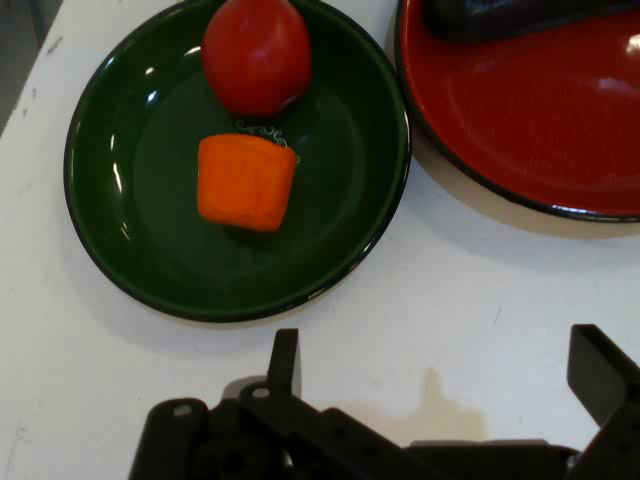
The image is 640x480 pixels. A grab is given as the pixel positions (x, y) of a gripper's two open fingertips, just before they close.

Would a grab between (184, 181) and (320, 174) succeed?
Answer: Yes

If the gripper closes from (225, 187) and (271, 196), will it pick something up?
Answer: No

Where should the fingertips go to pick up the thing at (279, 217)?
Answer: [[189, 187], [309, 195]]

